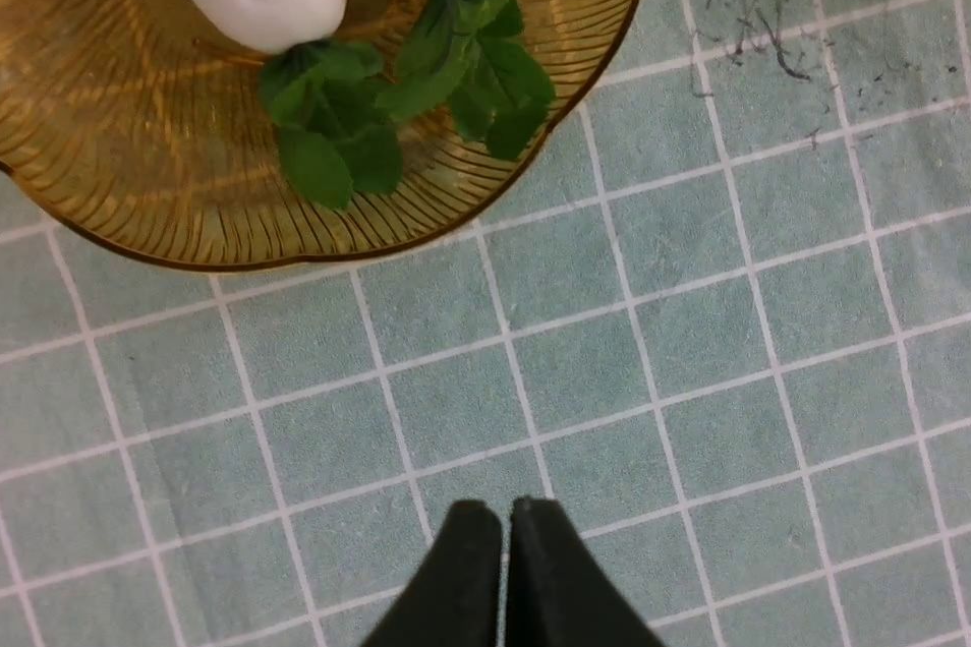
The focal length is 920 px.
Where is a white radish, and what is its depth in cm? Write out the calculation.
Position in the image: (269, 1)
Opposite edges: (198, 8), (344, 8)
Size in the image = 344 - 198 = 146 px
Physical size ≈ 4.5 cm
Distance from the camera = focal length × physical size / size in the image = 920 × 4.5 / 146 = 28.4 cm
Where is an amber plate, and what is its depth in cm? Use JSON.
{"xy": [61, 60], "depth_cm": 31.4}
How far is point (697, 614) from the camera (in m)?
0.343
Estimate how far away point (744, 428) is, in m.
0.342
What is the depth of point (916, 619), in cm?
35.2
